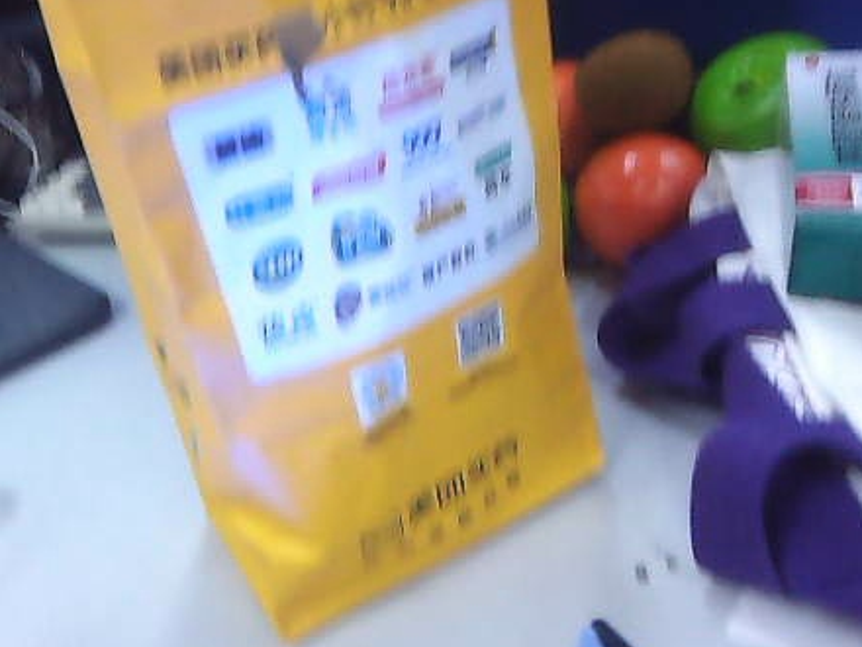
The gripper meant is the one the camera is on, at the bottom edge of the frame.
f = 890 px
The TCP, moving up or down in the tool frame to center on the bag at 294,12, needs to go 2 cm up.
